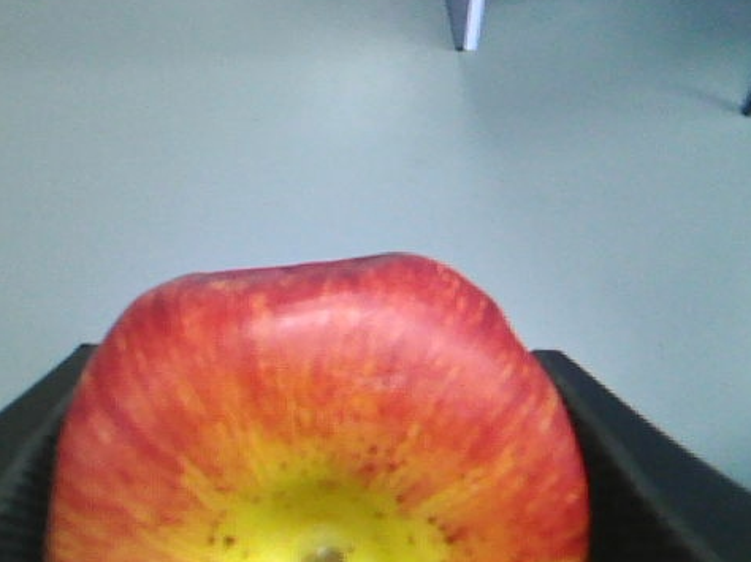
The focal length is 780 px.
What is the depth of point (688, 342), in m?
1.115
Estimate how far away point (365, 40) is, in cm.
136.9
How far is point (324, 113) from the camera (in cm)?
131.6
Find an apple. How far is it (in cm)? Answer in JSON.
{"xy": [324, 437], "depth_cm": 9.4}
